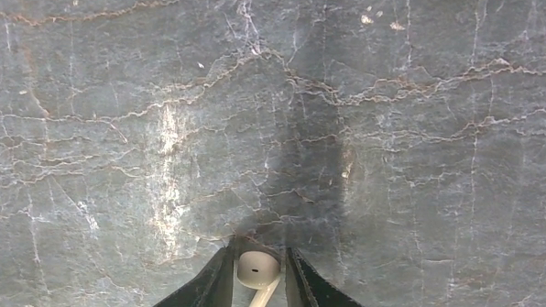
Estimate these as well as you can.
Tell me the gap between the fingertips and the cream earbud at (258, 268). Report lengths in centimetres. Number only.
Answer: 0.5
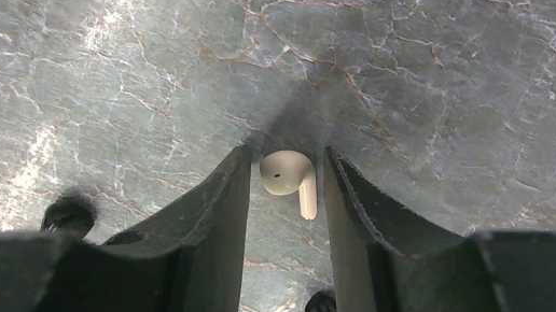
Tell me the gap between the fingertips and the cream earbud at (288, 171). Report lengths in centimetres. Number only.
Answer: 0.5
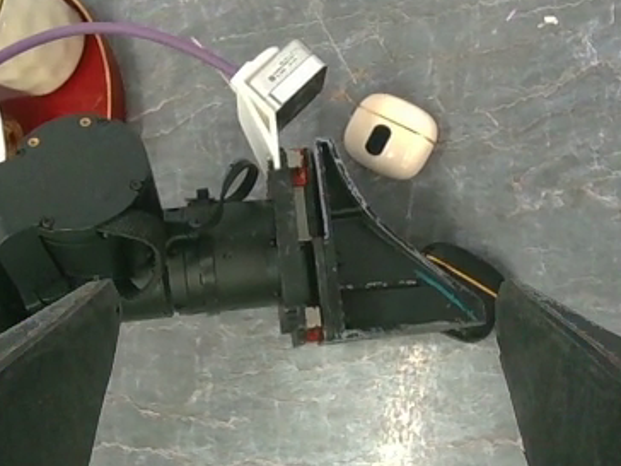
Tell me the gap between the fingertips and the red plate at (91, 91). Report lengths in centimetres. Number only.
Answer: 43.2
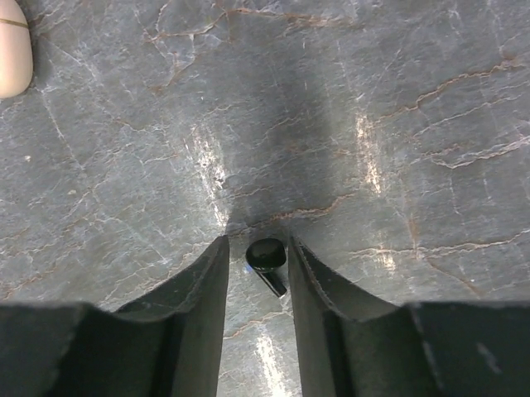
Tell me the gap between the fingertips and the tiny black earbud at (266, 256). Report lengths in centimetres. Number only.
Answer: 0.7
